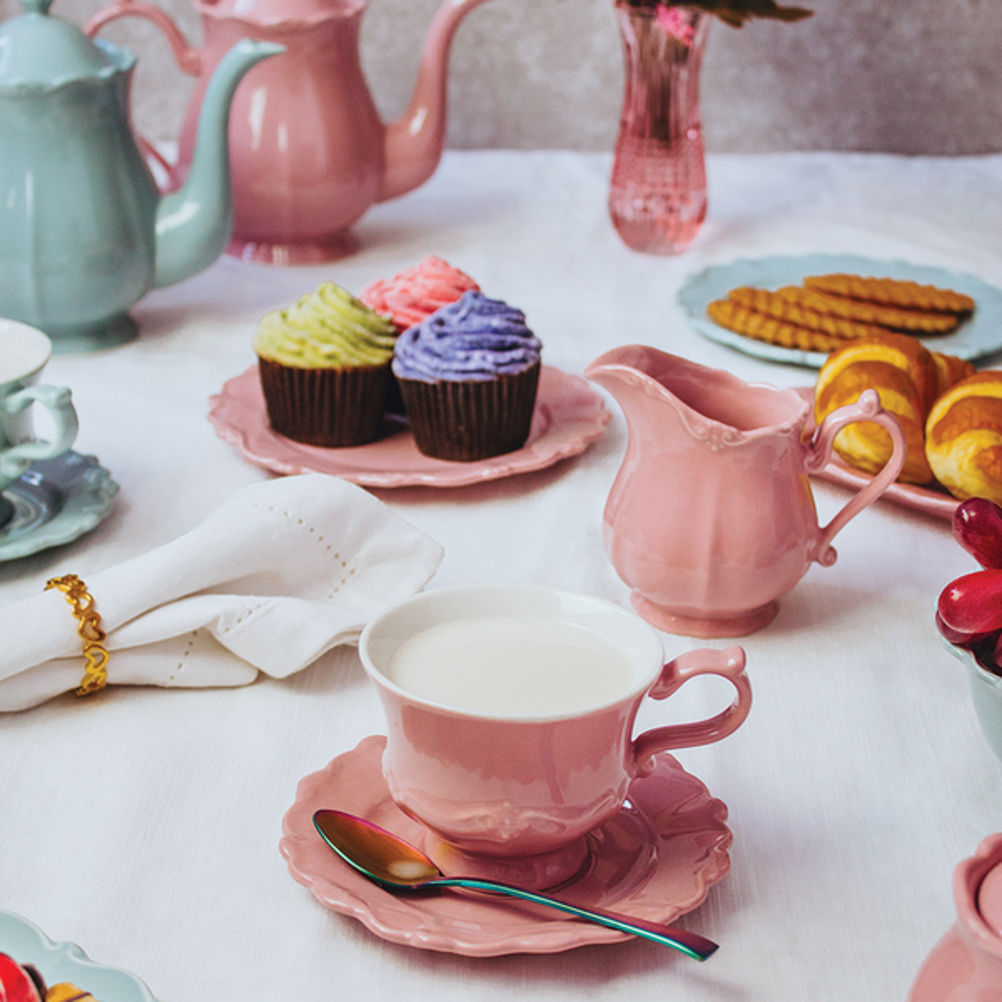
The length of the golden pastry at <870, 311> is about ten centimetres.
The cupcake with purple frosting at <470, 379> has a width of seven centimetres.
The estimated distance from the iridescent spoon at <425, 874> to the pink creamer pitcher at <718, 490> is twenty-one centimetres.
